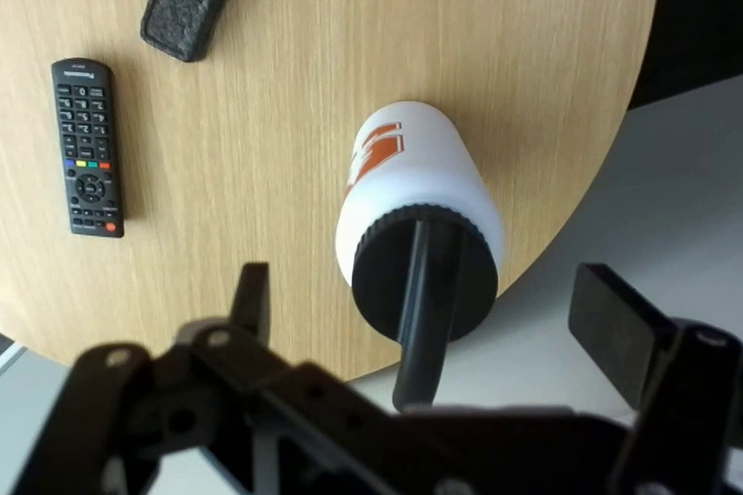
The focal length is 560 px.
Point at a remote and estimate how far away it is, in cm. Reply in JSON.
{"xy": [83, 76], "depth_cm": 46.0}
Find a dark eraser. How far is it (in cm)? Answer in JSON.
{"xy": [174, 21], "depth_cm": 43.2}
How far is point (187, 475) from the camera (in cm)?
56.6
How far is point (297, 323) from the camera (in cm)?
54.6
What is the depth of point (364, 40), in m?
0.446
